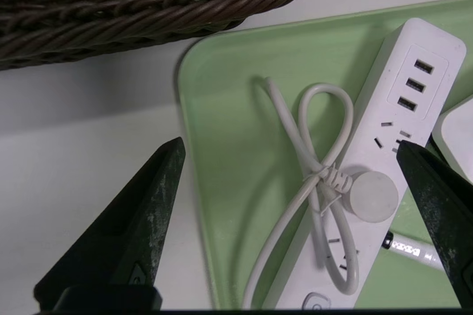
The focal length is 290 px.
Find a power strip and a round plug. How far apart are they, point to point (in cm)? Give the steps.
Power strip: at (375, 164), depth ≈ 18.8 cm
Round plug: at (373, 196), depth ≈ 17.3 cm
Offset across the image ≈ 2.1 cm
Depth offset = 18.8 − 17.3 = 1.5 cm
Total distance = √(offset across the image² + depth offset²) = √(2.1² + 1.5²) = 2.6 cm
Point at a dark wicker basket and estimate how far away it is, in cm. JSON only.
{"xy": [130, 31], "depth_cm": 12.7}
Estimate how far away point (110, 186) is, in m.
0.216
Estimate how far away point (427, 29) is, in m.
0.192
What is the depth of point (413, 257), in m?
0.205
